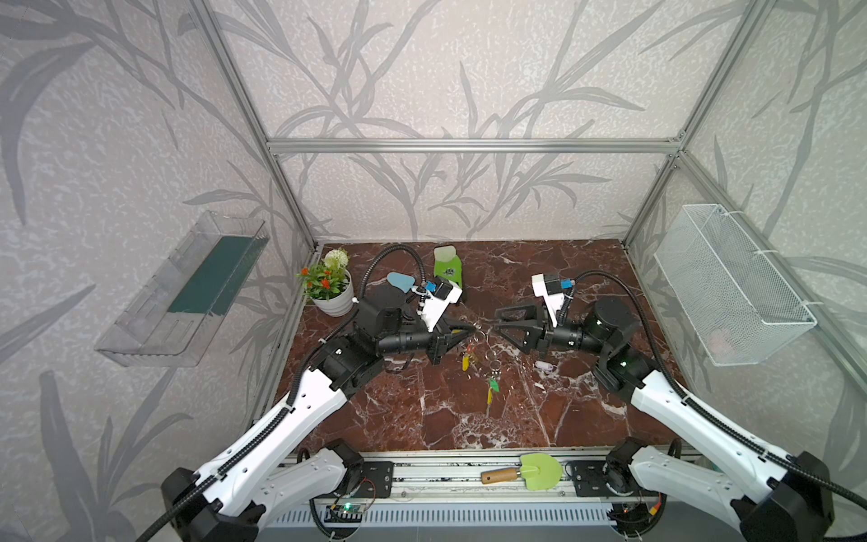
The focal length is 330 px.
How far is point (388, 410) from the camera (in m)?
0.852
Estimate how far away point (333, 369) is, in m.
0.486
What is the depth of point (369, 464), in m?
0.763
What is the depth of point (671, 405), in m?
0.490
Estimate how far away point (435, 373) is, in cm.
91.4
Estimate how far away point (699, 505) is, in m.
0.522
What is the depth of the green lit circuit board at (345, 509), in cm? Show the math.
Opposite edges: (325, 509), (365, 509)
True size ≈ 8.5 cm
Apparent size = 365 - 325 = 40 px
Depth = focal length · true size / apparent size = 330 · 8.5 / 40 = 70.1 cm
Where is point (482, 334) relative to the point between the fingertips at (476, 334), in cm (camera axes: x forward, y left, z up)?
0.9, -1.1, -0.2
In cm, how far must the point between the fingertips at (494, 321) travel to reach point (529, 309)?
7.0
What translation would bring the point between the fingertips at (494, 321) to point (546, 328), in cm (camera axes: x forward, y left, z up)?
-4.2, -8.7, -0.6
